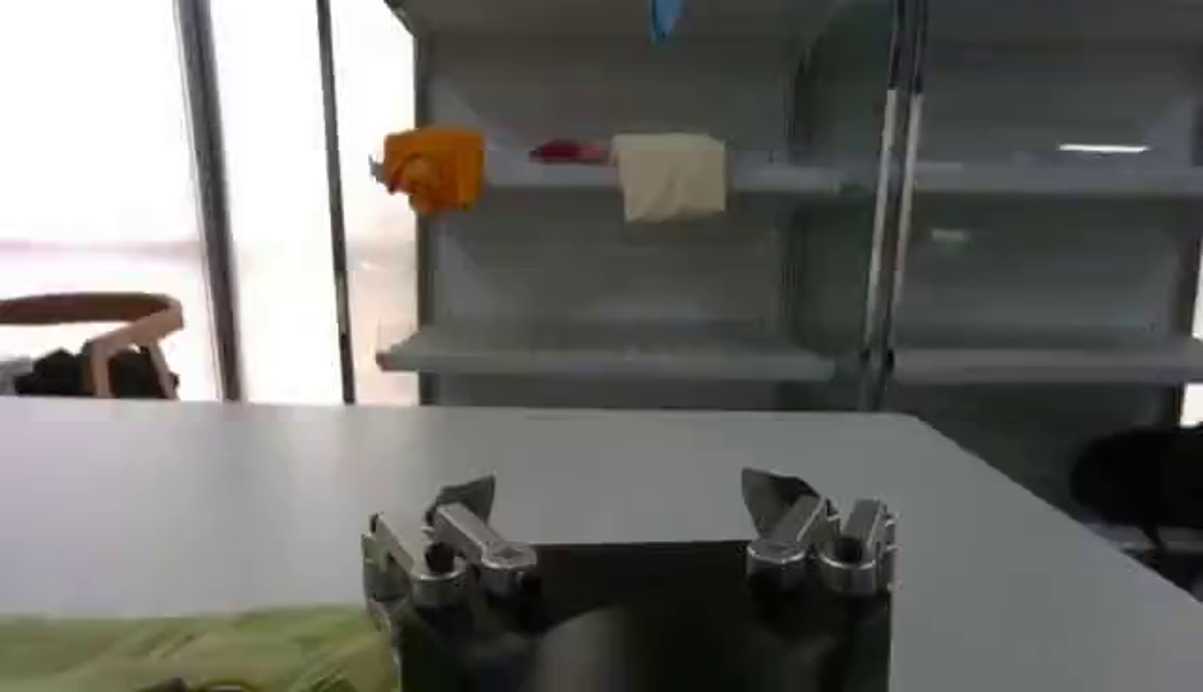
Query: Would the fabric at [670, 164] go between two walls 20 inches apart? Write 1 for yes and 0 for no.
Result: 1
